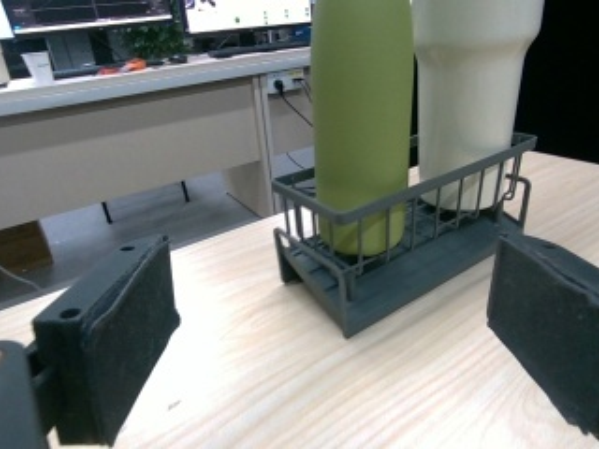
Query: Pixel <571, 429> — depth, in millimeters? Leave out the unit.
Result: 230
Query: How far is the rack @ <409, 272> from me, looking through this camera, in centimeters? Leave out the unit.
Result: 35.0
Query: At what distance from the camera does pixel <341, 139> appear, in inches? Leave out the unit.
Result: 10.5
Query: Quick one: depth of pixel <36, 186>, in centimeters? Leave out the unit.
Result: 135.0
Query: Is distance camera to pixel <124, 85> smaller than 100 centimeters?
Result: nope
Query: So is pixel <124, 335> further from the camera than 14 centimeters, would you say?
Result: nope
